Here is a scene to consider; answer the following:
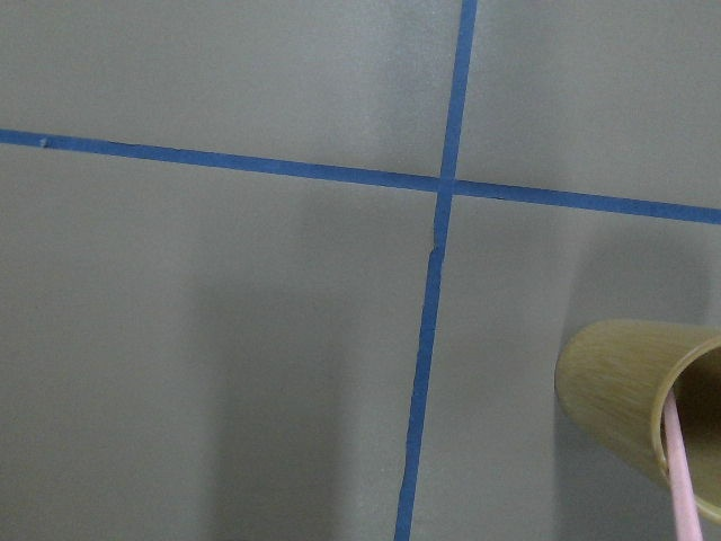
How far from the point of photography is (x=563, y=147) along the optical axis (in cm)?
35.1

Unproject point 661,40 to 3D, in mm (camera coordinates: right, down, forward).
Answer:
(202, -154, 350)

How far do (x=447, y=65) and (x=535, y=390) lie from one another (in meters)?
0.23

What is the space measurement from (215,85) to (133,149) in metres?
0.07

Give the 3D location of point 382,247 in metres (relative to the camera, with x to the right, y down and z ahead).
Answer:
(0.014, -0.015, 0.356)

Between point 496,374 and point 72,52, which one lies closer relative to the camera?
point 496,374

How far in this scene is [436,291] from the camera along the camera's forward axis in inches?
13.90

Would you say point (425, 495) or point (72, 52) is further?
point (72, 52)

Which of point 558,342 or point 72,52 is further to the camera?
point 72,52

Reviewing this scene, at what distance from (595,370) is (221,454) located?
24.7cm

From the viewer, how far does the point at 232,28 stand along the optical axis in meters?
0.37

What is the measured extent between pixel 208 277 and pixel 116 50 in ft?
0.58

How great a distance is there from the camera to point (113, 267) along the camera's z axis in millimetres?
368

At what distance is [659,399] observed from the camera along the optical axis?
0.720 ft

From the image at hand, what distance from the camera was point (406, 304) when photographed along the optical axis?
35.4 centimetres

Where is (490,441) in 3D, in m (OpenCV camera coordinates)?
(0.086, 0.115, 0.347)

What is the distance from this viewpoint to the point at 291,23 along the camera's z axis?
0.37 m

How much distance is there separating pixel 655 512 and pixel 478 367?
0.482 feet

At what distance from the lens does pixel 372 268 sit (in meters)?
0.36

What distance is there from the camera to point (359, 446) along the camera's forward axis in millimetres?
352

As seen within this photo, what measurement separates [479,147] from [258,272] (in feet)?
0.57
